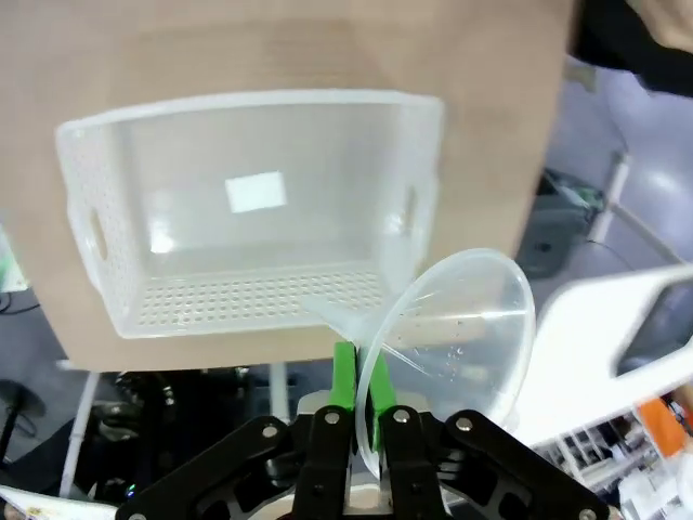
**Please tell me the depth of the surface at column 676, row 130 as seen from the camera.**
140.7cm

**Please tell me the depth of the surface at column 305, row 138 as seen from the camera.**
33.9cm

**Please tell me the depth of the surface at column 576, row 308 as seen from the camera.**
57.7cm

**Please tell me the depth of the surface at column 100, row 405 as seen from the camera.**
157.6cm

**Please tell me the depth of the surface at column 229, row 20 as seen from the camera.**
26.3cm

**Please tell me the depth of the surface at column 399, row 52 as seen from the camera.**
30.4cm

